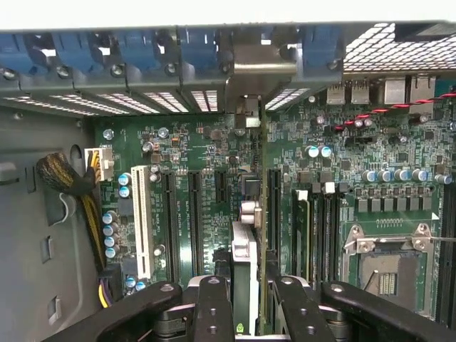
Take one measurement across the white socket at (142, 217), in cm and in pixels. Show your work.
Physical size ≈ 8.6 cm
Endpoints: (139, 165), (146, 277)
Apparent size = √((146 - 139)² + (277 - 165)²) = 112 px
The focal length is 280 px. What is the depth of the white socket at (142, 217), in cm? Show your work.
Distance = focal length × physical size / apparent size = 280 × 8.6 / 112 = 21.5 cm
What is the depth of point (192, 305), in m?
0.097
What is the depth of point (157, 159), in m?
0.214
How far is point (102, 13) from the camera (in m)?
0.064
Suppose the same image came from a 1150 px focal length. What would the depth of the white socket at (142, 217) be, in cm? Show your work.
Distance = focal length × physical size / apparent size = 1150 × 8.6 / 112 = 88.3 cm
